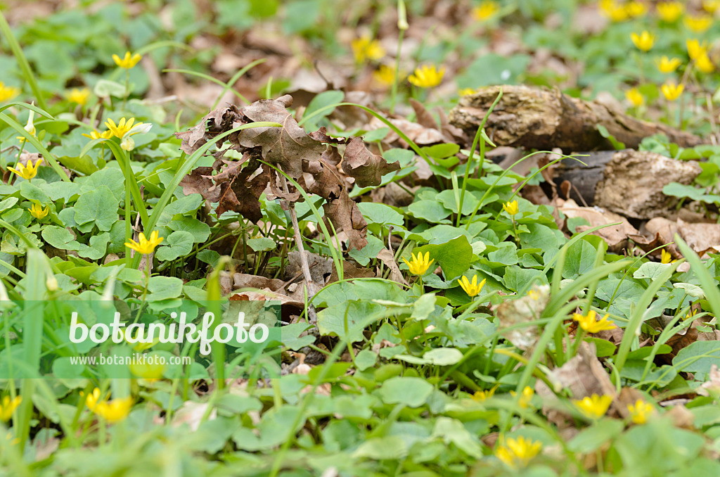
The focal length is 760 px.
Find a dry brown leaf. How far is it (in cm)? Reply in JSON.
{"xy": [602, 219], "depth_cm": 66.2}
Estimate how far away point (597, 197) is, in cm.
70.5
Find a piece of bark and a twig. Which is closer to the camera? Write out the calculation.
Piece of bark: at (553, 119), depth ≈ 70.0 cm
Twig: at (301, 250), depth ≈ 53.3 cm
Depths: 53.3 < 70.0
Answer: twig
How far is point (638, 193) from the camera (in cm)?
69.2
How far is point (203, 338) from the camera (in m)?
0.477
